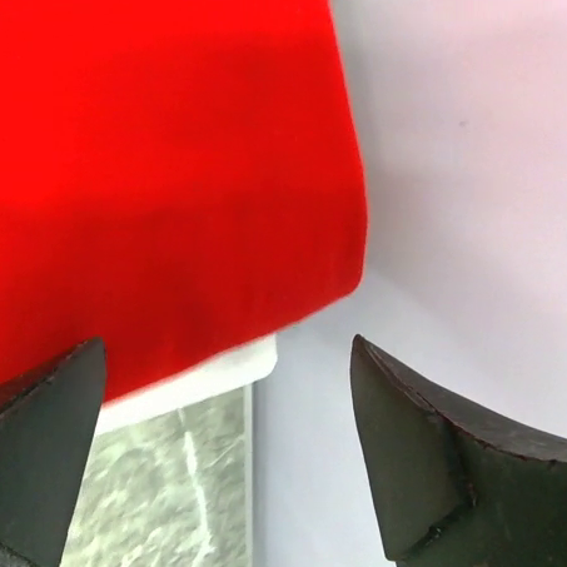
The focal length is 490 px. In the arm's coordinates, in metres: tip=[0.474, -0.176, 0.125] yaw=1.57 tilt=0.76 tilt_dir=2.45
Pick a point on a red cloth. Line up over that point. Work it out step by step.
Red cloth: at (66, 167)
Spot straight below the gripper: (183, 318)
Offset right in the picture ~ -0.033 m
Offset up in the picture ~ 0.053 m
Picture right, in the arm's axes = (cos(yaw), sin(yaw)) = (cos(1.57), sin(1.57)) = (0.001, 1.000)
Picture up, in the arm's axes = (-sin(yaw), cos(yaw)) = (-1.000, 0.001)
Move = offset right * picture right + offset up * picture up = -0.033 * (0.001, 1.000) + 0.053 * (-1.000, 0.001) = (-0.053, -0.033) m
New position = tip + move = (0.474, -0.176) + (-0.053, -0.033) = (0.421, -0.209) m
Length of the move = sqrt((-0.053)**2 + (-0.033)**2) = 0.062 m
Lined up to begin with (within 0.02 m)? 0.062 >= 0.02, so no
